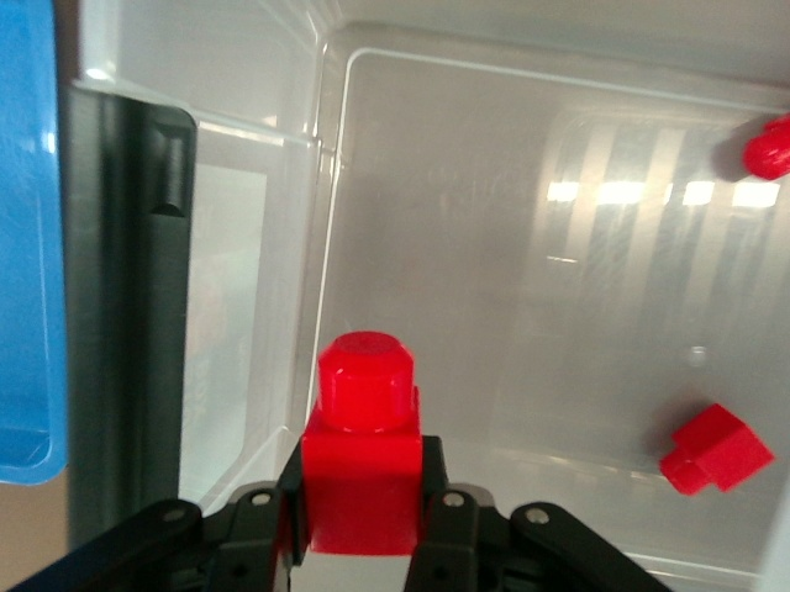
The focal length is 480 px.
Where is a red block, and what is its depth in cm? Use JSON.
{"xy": [364, 458], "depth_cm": 11.9}
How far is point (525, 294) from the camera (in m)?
0.302
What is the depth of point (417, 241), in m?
0.299
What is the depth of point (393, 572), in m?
0.340
